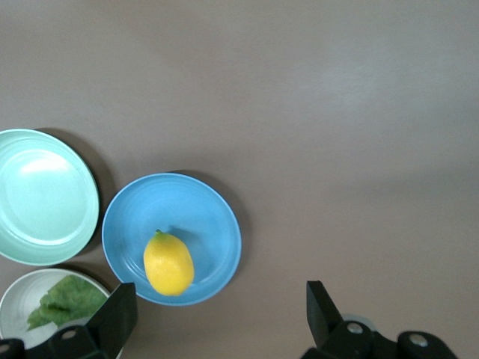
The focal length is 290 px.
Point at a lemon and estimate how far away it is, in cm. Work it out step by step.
Pixel: (167, 257)
Edges: (162, 232), (174, 295)
Span in pixels = sqrt((174 - 162)**2 + (295 - 232)**2) = 64 px
Real span ~ 8.5 cm
Depth = focal length * real span / span in pixels = 290 * 8.5 / 64 = 38.5 cm
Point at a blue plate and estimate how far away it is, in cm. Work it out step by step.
Pixel: (174, 203)
Edges: (102, 239), (240, 239)
Span in pixels = 240 - 102 = 138 px
Real span ~ 19.5 cm
Depth = focal length * real span / span in pixels = 290 * 19.5 / 138 = 41.0 cm
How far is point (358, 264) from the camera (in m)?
0.423
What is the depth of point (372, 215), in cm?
40.8
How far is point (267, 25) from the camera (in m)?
0.370
